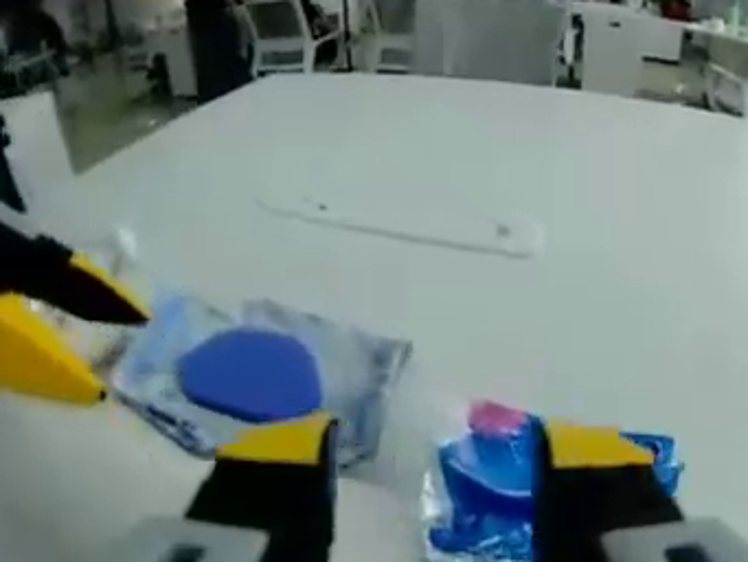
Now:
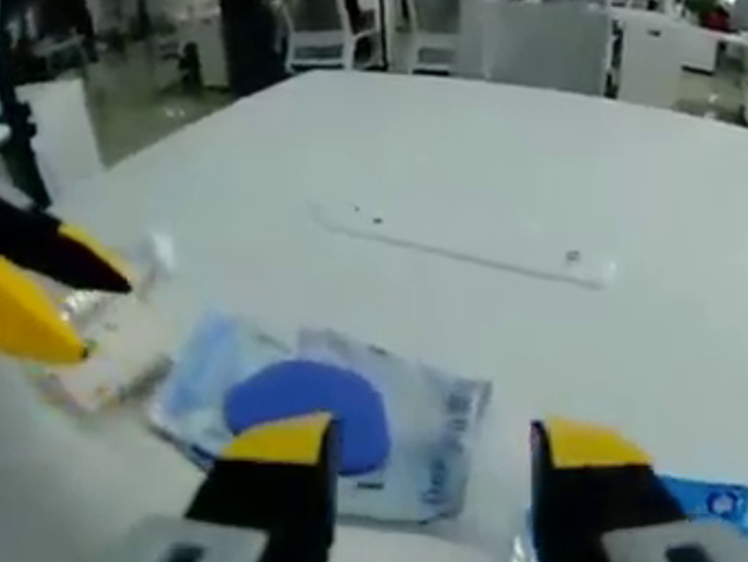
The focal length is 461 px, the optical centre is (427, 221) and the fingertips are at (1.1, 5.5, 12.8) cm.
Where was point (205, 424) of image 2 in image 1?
[160, 387]
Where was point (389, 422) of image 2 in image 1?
[321, 380]
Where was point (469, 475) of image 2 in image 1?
[386, 420]
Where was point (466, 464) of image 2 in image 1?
[384, 411]
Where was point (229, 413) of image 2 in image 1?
[182, 378]
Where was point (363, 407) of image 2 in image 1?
[299, 367]
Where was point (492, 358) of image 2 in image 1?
[419, 323]
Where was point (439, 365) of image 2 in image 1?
[368, 328]
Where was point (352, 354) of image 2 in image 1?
[289, 321]
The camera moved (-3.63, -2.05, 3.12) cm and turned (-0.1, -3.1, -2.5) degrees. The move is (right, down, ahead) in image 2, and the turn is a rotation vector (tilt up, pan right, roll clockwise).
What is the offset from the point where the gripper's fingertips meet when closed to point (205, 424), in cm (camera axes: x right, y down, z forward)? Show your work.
Same point in image 1: (160, 387)
Lens distortion: too large to triangulate
Depth by eye ≈ 25.0 cm
Right of the camera ≈ -14.3 cm
Down from the camera ≈ 13.1 cm
Offset = (right, down, depth) − fingertips = (-14.3, 13.1, 25.0) − (1.1, 5.5, 12.8) = (-15.4, 7.6, 12.2) cm
Between the fingers? no
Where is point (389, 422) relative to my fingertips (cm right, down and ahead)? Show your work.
Same point in image 1: (321, 380)
Lens distortion: too large to triangulate
Depth by eye ≈ 25.9 cm
Right of the camera ≈ -2.3 cm
Down from the camera ≈ 12.2 cm
Offset = (right, down, depth) − fingertips = (-2.3, 12.2, 25.9) − (1.1, 5.5, 12.8) = (-3.4, 6.7, 13.1) cm
Between the fingers? no
